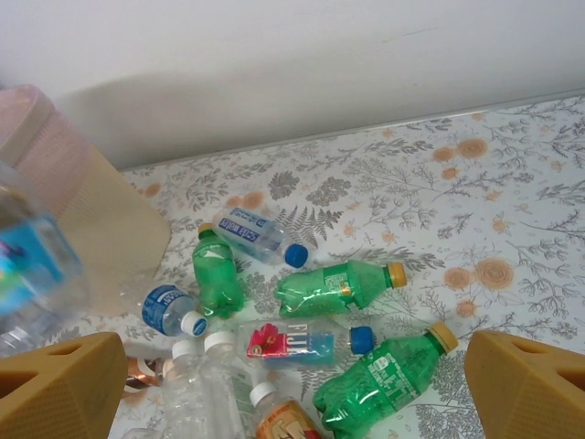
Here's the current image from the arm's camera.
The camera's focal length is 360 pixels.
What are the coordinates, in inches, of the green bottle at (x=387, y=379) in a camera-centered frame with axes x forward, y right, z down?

(13.7, 3.6, 6.1)

